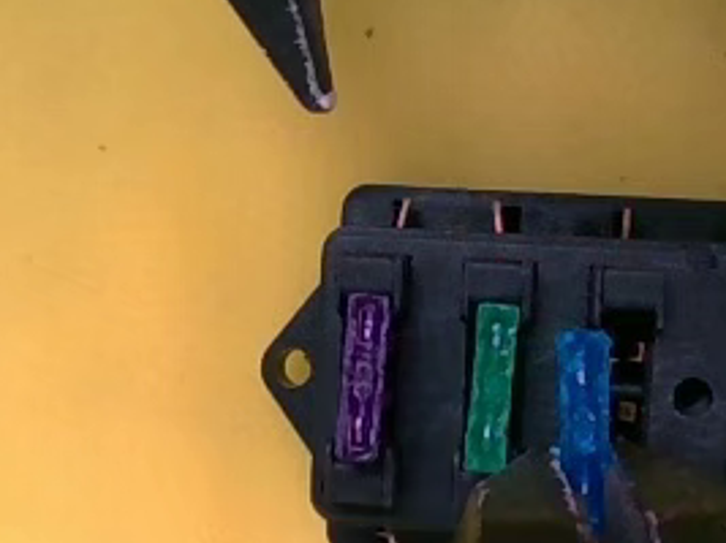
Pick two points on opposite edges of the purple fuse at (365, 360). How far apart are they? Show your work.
Real size ≈ 2.0 cm
Opposite edges: (357, 464), (371, 293)
Size in pixels = √((371 - 357)² + (464 - 293)²) = 172 px
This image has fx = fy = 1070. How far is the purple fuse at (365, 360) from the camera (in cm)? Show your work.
Depth = focal length × real size / size in pixels = 1070 × 2.0 / 172 = 12.4 cm
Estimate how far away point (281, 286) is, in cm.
14.3
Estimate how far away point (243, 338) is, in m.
0.143
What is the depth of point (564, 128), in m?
0.143
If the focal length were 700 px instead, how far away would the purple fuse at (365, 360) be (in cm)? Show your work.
Depth = focal length × real size / size in pixels = 700 × 2.0 / 172 = 8.1 cm
